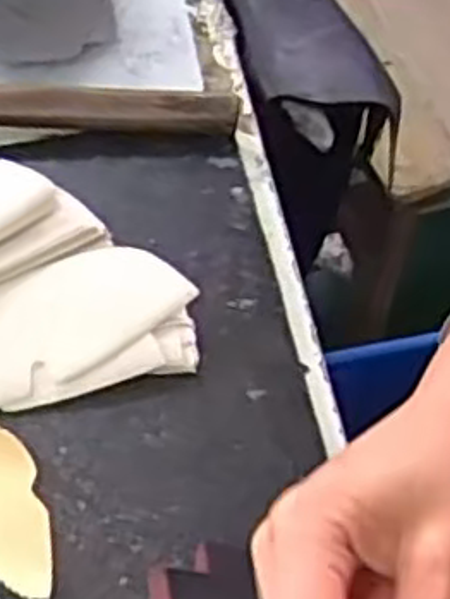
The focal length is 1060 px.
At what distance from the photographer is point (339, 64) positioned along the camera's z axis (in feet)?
2.136

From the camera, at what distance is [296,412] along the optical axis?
0.510 meters

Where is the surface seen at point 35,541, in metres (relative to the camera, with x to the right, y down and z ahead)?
(-0.085, 0.109, 0.470)

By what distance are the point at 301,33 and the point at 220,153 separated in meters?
0.128

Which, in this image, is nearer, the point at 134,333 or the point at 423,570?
the point at 423,570

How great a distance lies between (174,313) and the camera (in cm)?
52.0

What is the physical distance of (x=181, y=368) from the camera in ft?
1.687

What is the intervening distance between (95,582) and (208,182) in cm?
22.4

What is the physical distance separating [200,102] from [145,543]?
24.2cm

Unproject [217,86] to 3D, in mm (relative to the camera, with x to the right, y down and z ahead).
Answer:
(-5, -126, 631)

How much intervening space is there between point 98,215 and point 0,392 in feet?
0.359

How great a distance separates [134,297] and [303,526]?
0.756 feet

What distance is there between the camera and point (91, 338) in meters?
0.514

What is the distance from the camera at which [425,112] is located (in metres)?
0.980

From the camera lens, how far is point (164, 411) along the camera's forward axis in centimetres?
50.8

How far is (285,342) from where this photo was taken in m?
0.526

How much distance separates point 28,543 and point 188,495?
76 mm

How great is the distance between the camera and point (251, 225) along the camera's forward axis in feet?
1.841

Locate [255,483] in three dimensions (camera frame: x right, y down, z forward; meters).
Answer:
(0.014, 0.085, 0.491)
